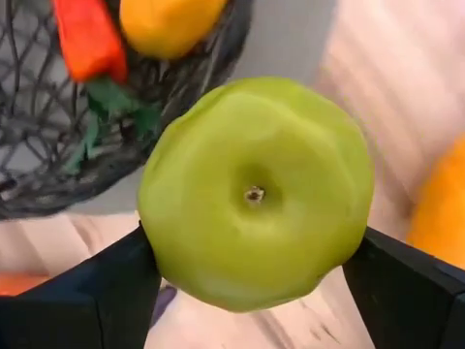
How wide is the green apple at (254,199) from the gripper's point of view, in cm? ~6.7 centimeters
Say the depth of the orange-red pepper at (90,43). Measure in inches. ~7.1 inches
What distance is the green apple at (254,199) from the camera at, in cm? ~8.4 centimeters
